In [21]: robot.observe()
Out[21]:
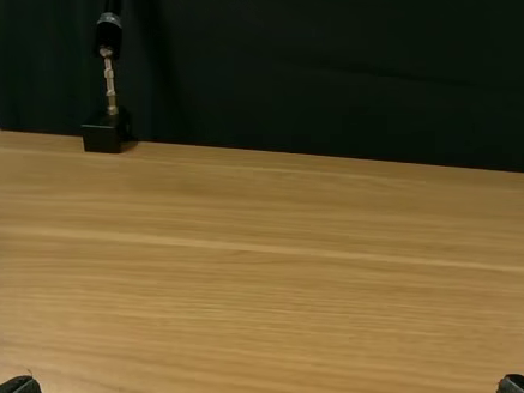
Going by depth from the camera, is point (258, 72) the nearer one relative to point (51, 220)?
no
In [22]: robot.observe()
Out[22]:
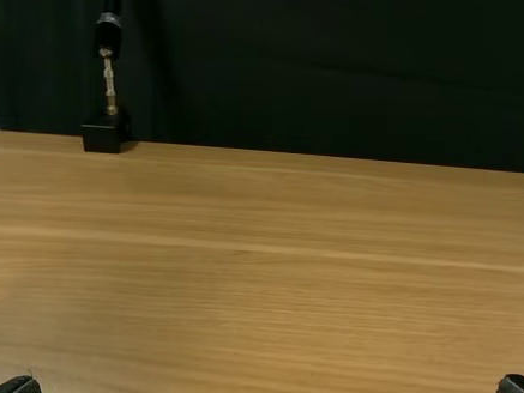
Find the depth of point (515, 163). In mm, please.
Looks like 689mm.
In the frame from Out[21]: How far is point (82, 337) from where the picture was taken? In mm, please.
Around 309mm.
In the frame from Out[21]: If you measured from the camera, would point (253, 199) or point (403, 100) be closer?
That's point (253, 199).
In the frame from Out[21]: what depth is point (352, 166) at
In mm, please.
Estimated at 592mm.
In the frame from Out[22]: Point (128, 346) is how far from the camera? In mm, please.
305mm, roughly.
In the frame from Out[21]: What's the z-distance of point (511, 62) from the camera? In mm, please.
About 633mm.
